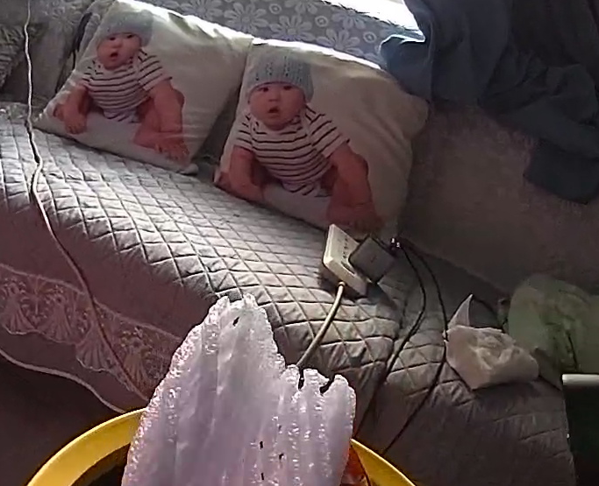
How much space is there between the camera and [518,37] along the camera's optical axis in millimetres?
1140

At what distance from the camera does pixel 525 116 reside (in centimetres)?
111.7

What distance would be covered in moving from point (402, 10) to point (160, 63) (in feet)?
2.462

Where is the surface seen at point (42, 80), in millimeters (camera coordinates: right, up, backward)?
(-645, 470, -1293)

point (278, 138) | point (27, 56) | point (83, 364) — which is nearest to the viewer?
point (83, 364)

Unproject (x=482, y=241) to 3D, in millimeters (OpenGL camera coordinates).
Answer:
(408, 22, -1153)

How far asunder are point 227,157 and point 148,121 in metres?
0.179

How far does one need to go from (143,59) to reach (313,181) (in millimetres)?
456

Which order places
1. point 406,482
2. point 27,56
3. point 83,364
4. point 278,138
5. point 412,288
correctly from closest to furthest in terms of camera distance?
point 406,482 < point 83,364 < point 412,288 < point 278,138 < point 27,56

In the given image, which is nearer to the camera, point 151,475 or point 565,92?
point 151,475

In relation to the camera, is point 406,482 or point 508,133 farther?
point 508,133

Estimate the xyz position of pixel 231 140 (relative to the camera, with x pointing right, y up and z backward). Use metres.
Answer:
(-0.129, 0.212, -1.097)

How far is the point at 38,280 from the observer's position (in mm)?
739

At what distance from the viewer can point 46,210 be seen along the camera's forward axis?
0.734m

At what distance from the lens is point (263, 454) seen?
0.123 meters

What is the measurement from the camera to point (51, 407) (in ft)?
2.914

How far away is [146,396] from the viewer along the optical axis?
720 mm

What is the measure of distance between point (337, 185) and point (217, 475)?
94.0 cm

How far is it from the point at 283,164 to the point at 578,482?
0.938 meters

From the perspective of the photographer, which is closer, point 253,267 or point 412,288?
point 253,267

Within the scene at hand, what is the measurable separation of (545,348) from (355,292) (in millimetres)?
337

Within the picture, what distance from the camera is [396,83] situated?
1.075 meters

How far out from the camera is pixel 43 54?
51.46 inches
